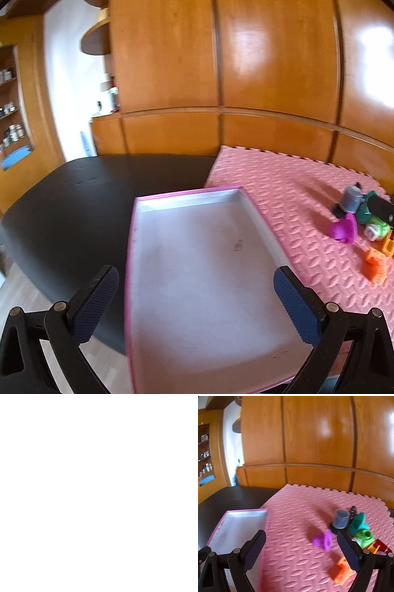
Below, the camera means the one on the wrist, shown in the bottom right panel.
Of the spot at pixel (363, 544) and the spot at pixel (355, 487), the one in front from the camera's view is the spot at pixel (363, 544).
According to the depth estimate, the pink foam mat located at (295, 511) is 36 cm from the camera.
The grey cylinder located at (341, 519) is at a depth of 23 cm.
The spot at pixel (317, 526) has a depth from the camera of 29 cm.
